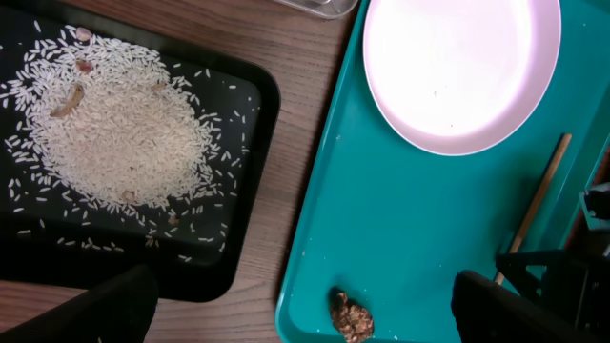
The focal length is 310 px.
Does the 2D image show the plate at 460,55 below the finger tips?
no

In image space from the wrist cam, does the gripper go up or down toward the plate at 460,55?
up

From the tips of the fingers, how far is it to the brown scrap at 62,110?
230 mm

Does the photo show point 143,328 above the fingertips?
no

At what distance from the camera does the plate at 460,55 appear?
278 mm

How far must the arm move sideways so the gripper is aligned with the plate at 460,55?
right by 140 mm

